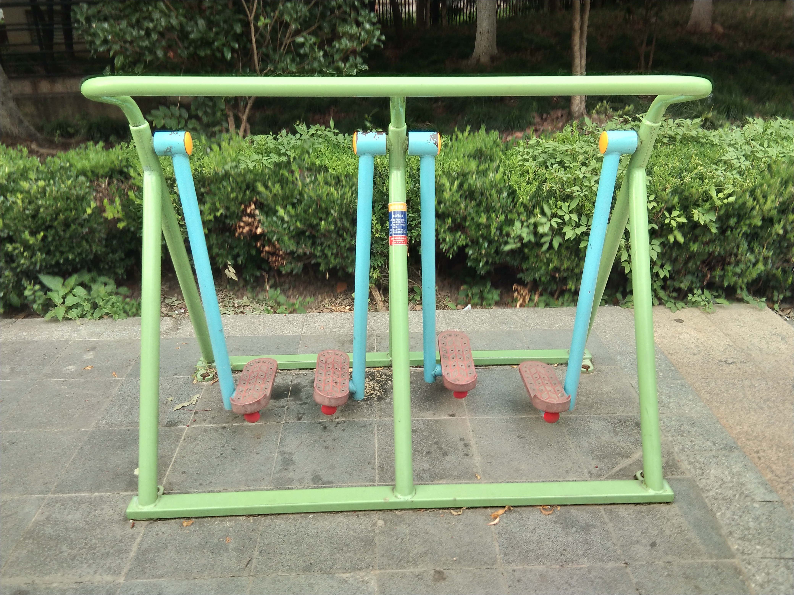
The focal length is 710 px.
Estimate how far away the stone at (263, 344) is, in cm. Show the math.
Endpoints: (227, 346), (298, 344)
Actual size ≈ 33.3 cm
Size in the image = √((298 − 227)² + (346 − 344)²) = 71 px
Distance from the camera = focal length × actual size ÷ size in the image = 710 × 33.3 ÷ 71 = 333.0 cm
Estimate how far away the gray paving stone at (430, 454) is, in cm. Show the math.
Endpoints: (377, 452), (473, 453)
Actual size ≈ 30.6 cm
Size in the image = √((473 − 377)² + (453 − 452)²) = 96 px
Distance from the camera = focal length × actual size ÷ size in the image = 710 × 30.6 ÷ 96 = 226.3 cm
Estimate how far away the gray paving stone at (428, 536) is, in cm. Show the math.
Endpoints: (376, 535), (494, 528)
Actual size ≈ 32.5 cm
Size in the image = √((494 − 376)² + (535 − 528)²) = 118 px
Distance from the camera = focal length × actual size ÷ size in the image = 710 × 32.5 ÷ 118 = 195.6 cm
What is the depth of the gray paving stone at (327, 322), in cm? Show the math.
Endpoints: (303, 323), (352, 323)
Actual size ≈ 25.6 cm
Size in the image = 352 − 303 = 49 px
Distance from the camera = focal length × actual size ÷ size in the image = 710 × 25.6 ÷ 49 = 370.9 cm
